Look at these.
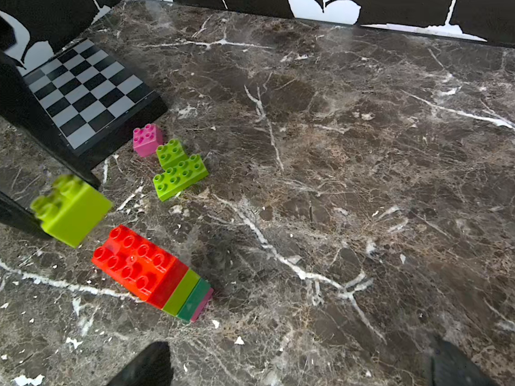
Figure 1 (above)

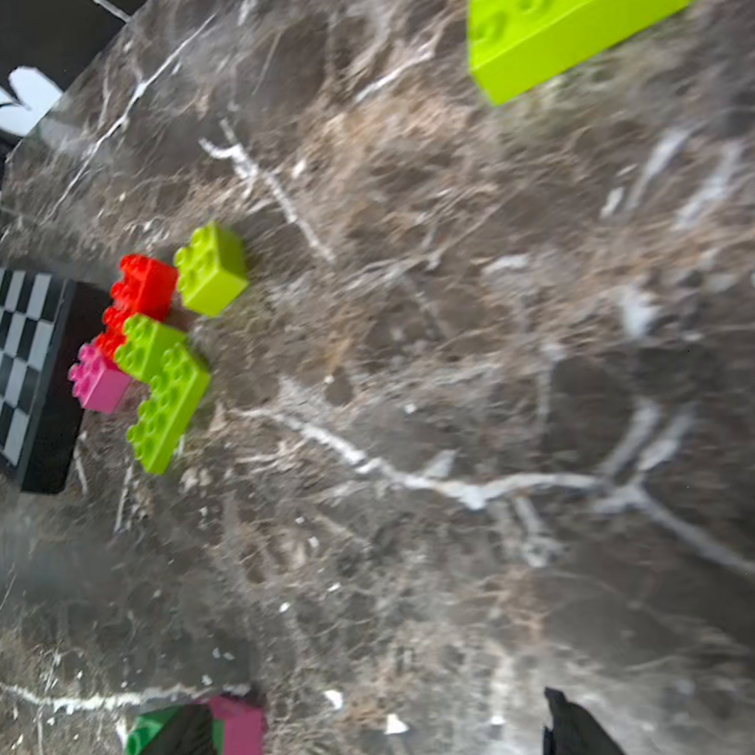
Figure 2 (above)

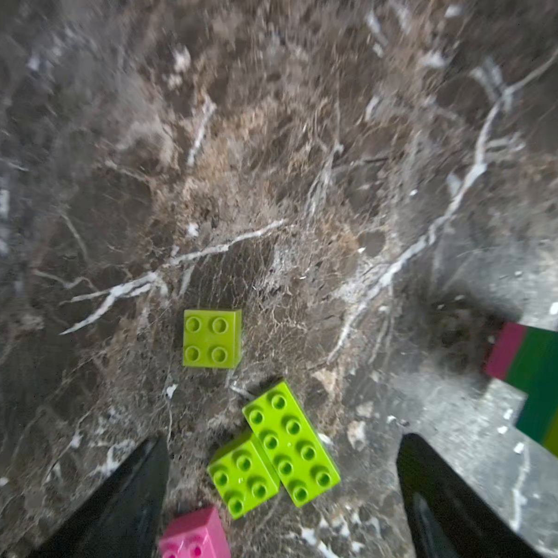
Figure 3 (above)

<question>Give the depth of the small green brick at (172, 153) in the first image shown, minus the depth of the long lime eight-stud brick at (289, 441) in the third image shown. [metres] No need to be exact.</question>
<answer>0.19 metres</answer>
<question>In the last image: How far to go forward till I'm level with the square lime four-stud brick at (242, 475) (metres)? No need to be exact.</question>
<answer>0.05 metres</answer>
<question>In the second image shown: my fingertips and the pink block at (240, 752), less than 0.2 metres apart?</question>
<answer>yes</answer>
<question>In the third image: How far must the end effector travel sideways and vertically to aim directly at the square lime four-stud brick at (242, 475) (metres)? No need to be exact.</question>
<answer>left 0.02 metres, down 0.09 metres</answer>
